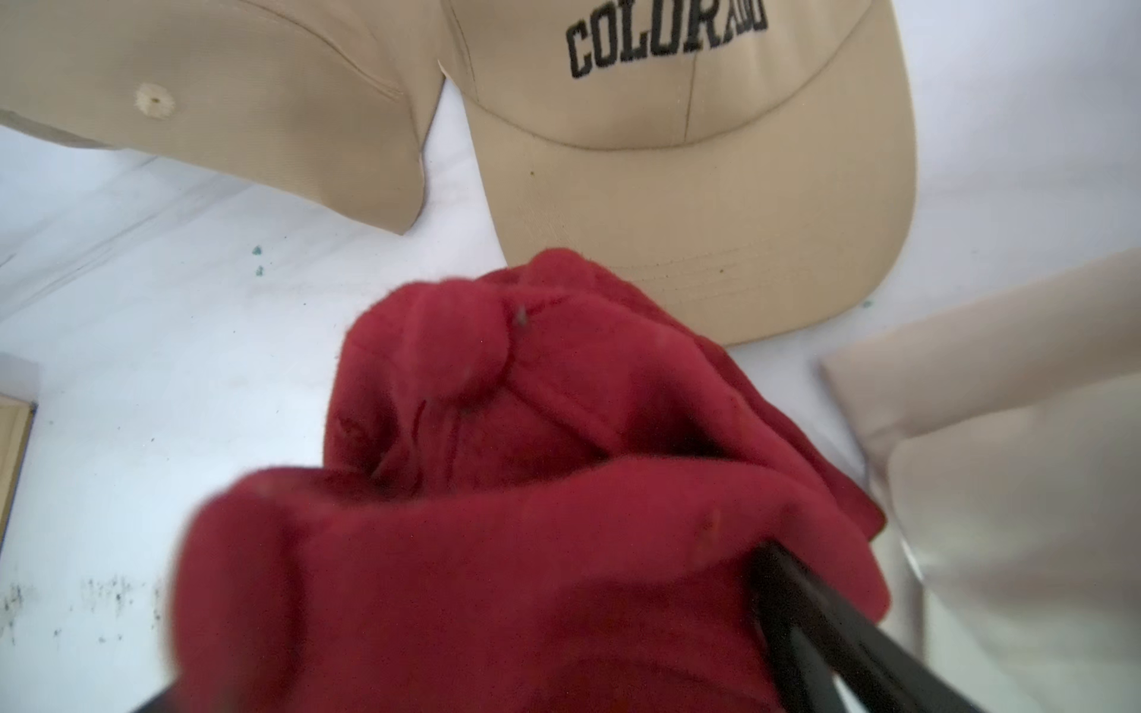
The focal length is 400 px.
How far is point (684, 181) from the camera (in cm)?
15.0
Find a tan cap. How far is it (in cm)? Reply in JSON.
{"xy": [695, 137], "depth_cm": 14.5}
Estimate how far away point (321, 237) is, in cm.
19.6
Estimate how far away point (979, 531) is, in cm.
11.0
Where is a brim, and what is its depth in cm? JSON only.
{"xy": [755, 224], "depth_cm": 14.6}
